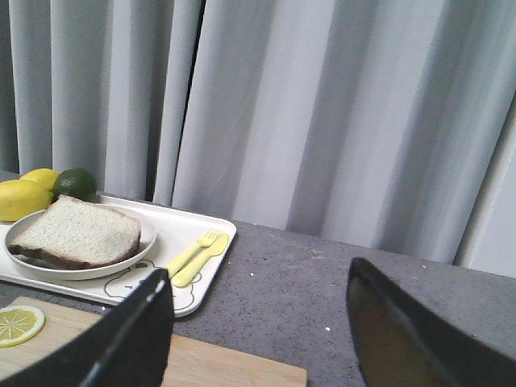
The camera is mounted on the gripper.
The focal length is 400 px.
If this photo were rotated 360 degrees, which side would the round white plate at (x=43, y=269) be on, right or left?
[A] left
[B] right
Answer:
A
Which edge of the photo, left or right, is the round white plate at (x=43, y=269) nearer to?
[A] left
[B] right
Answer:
A
